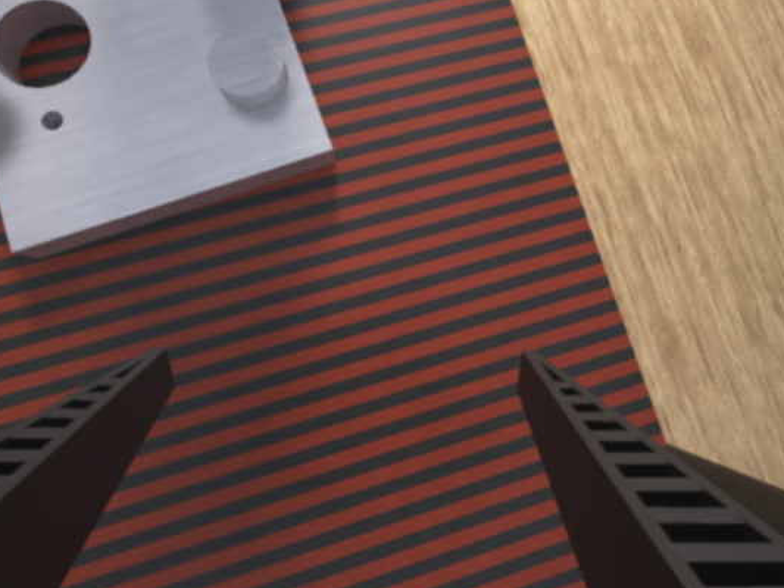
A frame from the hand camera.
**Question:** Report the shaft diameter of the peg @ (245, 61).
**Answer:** 0.03 m

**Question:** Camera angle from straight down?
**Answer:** 5 deg

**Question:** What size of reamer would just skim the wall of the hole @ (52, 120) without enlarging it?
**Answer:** 0.01 m

